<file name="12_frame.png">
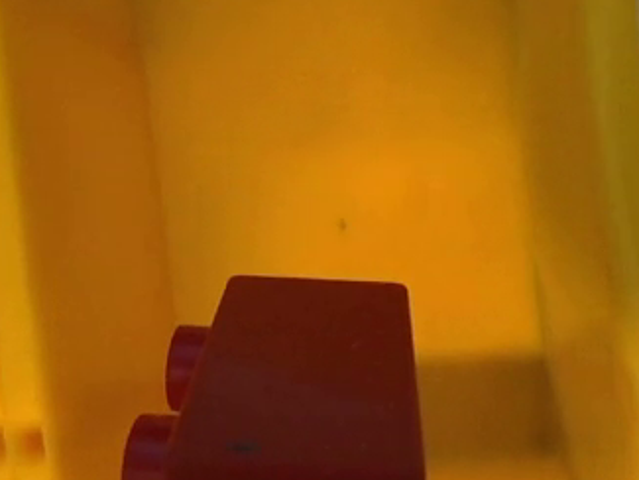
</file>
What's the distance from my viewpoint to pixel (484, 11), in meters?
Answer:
0.203 metres
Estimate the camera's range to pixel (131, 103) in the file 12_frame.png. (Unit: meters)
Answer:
0.200 metres
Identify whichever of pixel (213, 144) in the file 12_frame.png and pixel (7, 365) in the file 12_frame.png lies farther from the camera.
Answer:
Pixel (213, 144) in the file 12_frame.png
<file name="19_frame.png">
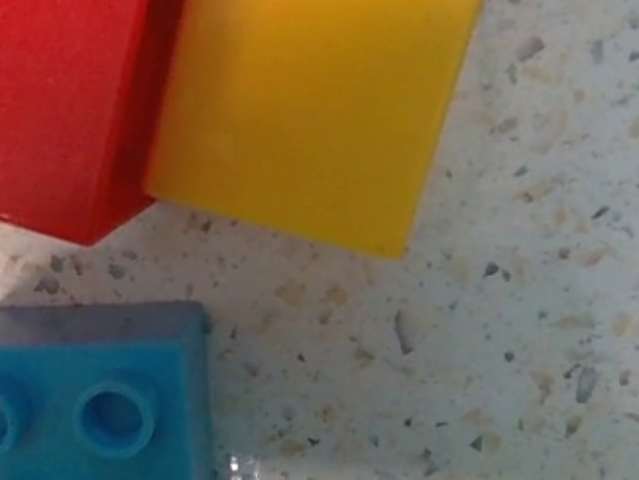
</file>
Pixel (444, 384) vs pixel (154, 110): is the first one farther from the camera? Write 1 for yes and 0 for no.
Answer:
1
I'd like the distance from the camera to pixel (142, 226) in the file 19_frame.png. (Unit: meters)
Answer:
0.105 metres
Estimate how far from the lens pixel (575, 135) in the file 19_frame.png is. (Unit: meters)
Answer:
0.104 metres
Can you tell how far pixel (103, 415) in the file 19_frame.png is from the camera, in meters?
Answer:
0.091 metres
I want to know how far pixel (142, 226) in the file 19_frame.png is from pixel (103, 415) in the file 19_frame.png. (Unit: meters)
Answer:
0.027 metres
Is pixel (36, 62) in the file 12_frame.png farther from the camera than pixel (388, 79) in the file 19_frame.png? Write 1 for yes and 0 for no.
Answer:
1
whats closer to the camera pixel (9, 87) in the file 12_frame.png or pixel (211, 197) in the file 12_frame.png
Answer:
Pixel (9, 87) in the file 12_frame.png
